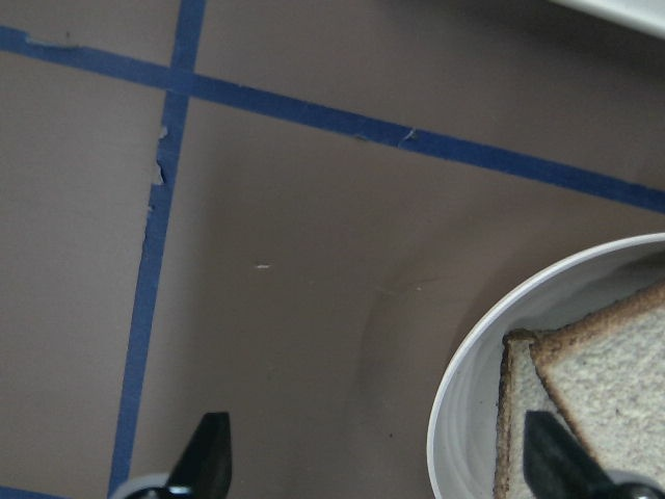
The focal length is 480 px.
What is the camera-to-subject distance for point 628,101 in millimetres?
207

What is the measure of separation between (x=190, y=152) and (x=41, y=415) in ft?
0.530

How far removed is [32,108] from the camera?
0.673 ft

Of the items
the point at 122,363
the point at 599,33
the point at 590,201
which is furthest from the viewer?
the point at 122,363

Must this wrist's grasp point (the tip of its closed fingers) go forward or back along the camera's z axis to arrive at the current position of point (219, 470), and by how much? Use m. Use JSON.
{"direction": "back", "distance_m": 0.027}

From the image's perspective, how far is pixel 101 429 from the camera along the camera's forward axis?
25.3cm

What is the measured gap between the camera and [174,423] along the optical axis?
252mm

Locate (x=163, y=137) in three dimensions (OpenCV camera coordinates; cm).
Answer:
(-7.5, -4.9, 20.9)

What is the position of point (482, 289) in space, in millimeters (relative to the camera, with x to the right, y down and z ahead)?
(71, 18, 232)

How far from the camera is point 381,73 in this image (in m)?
0.202

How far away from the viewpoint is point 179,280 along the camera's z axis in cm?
22.8

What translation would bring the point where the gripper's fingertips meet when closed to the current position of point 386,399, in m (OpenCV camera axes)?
(0.014, 0.019, 0.089)

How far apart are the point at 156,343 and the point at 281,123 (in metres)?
0.124

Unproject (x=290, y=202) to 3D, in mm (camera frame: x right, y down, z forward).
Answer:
(-20, -22, 218)

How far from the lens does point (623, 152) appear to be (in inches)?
8.40

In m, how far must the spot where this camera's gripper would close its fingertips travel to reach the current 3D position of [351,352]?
0.081

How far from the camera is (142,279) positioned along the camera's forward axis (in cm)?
22.8

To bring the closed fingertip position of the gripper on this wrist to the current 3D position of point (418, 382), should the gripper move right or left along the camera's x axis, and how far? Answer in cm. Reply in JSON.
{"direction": "right", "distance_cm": 3.0}

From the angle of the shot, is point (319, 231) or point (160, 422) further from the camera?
point (160, 422)

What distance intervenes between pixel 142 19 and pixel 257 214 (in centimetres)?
9.2

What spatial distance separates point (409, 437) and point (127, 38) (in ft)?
0.761

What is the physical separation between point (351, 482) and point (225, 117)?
7.93 inches

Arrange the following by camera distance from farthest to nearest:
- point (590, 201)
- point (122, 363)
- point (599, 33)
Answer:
point (122, 363) → point (590, 201) → point (599, 33)

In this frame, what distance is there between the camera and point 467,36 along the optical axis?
7.82 inches

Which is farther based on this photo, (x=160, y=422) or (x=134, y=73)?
(x=160, y=422)

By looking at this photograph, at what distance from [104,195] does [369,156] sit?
12.0cm

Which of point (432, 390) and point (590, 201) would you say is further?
point (432, 390)
